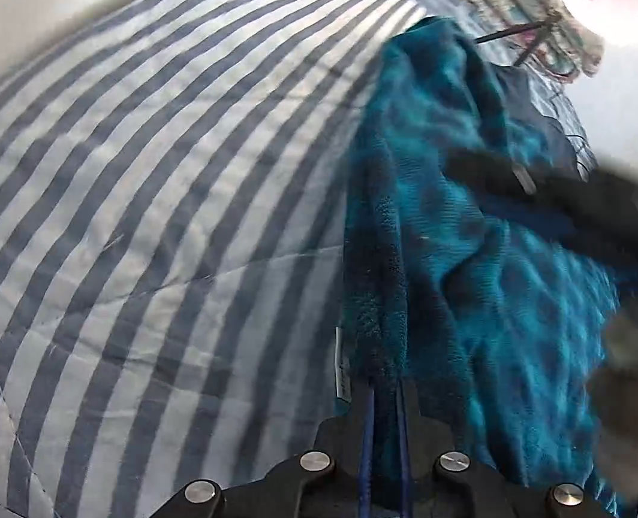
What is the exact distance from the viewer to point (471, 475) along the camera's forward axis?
0.207ft

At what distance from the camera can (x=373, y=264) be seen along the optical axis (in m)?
0.160

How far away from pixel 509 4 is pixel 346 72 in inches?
43.26

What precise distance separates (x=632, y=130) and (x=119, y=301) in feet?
7.911

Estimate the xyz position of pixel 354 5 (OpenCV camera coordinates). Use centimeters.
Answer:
(2.8, -31.5, 37.5)

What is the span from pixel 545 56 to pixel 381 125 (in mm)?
1218

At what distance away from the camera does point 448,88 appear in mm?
328

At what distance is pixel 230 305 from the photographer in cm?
16.3

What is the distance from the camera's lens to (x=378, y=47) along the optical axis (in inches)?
13.49

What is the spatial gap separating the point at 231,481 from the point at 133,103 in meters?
0.193

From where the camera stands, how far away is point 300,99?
0.241 metres

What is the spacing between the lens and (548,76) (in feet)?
3.441

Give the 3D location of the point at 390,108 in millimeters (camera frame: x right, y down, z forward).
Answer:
(52, -121, 274)

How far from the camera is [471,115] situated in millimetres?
338

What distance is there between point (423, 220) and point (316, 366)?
0.400ft

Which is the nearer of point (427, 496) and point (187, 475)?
point (427, 496)

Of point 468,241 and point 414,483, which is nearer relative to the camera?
point 414,483

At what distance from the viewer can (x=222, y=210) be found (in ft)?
0.588

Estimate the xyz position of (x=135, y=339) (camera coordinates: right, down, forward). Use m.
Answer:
(-0.076, 0.030, 0.134)

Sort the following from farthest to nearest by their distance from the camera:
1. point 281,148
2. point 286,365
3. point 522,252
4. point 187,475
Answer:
point 522,252
point 281,148
point 286,365
point 187,475

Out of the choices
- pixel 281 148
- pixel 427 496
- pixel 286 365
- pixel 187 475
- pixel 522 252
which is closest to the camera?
pixel 427 496

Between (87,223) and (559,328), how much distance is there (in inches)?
14.41

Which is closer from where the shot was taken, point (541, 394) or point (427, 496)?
point (427, 496)
